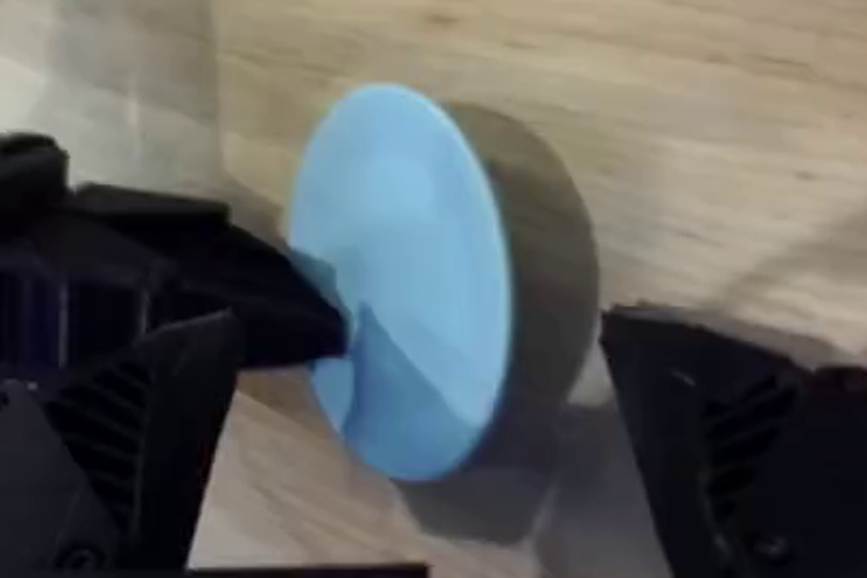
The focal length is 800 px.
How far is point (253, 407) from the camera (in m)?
0.293
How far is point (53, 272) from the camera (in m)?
0.206
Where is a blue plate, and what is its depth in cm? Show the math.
Position in the image: (398, 240)
Endpoints: (373, 85), (435, 476)
Apparent size = √((435 - 373)² + (476 - 85)²) = 396 px
Actual size ≈ 11.3 cm
Distance = focal length × actual size / apparent size = 800 × 11.3 / 396 = 22.8 cm
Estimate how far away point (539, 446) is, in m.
0.233
